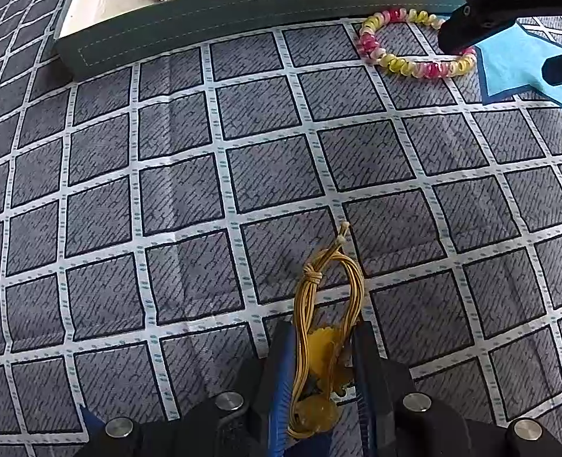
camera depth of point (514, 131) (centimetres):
16
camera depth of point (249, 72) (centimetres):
18
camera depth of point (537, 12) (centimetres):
9
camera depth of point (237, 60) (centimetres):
18
